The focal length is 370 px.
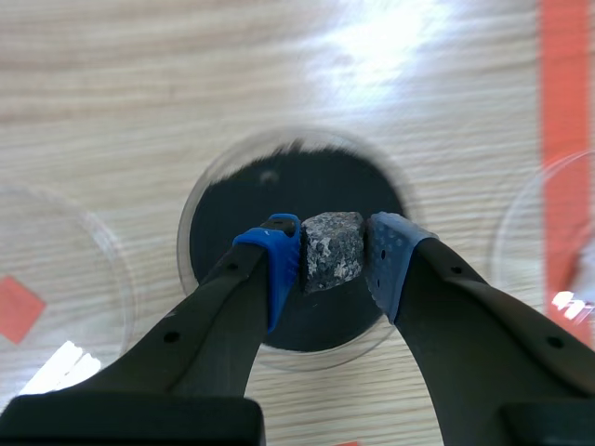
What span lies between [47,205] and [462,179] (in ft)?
0.54

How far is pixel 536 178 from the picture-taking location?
0.15 meters

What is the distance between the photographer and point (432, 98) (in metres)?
0.14

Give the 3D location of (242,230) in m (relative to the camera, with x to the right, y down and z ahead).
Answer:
(-0.023, 0.000, 0.142)

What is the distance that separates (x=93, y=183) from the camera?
14.0 centimetres

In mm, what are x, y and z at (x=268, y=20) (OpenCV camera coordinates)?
(-12, -78, 135)

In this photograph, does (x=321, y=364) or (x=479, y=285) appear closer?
(x=479, y=285)

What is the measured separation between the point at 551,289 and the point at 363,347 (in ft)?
0.28

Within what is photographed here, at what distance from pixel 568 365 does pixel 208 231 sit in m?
0.12

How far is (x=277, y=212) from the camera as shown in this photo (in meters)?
0.14

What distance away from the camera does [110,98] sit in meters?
0.14

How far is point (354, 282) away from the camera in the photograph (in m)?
0.15

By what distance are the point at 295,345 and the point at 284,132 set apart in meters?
0.09

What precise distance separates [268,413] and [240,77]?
0.449ft

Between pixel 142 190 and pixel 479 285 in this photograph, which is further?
pixel 142 190

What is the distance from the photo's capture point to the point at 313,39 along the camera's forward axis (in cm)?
13.7

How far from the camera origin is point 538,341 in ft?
0.24

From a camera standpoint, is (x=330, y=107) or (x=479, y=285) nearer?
(x=479, y=285)

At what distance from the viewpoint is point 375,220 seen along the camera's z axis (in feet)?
0.45

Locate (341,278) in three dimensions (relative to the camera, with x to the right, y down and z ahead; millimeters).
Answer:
(16, 19, 145)

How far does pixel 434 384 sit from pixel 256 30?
136mm
